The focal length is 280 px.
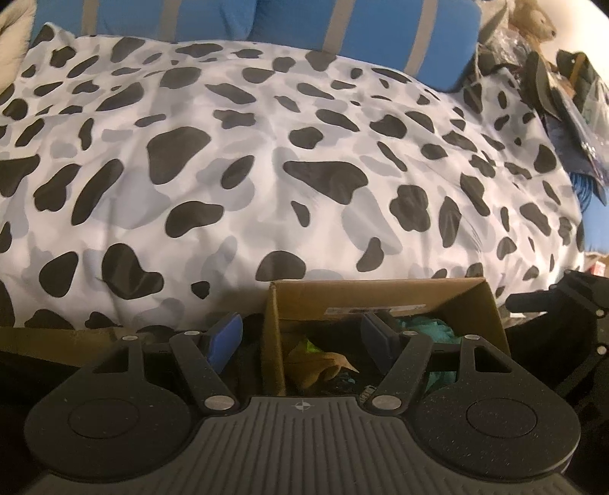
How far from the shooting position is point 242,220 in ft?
0.914

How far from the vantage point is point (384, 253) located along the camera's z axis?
319mm

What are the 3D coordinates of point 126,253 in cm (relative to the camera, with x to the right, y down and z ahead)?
(-17.5, -0.1, 24.2)

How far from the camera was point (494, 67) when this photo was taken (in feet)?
1.741

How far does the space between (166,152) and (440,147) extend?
429 millimetres

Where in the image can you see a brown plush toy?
(533,19)

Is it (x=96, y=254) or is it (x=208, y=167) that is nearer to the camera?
(x=96, y=254)

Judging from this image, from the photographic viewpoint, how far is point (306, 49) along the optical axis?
1.794ft

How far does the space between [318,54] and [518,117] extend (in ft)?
1.776

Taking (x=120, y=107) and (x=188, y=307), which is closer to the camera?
(x=188, y=307)

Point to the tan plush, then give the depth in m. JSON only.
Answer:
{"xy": [324, 365], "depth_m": 0.290}

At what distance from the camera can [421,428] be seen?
0.160 ft

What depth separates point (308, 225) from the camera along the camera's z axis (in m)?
0.296

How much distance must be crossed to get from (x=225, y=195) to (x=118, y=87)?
0.361m

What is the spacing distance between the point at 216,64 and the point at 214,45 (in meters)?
0.160

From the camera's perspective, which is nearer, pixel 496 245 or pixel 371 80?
pixel 496 245

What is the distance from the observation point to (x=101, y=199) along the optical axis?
0.802ft

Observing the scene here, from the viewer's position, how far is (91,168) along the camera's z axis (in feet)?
0.843

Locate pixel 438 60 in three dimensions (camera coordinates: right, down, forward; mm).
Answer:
(365, -521, 565)
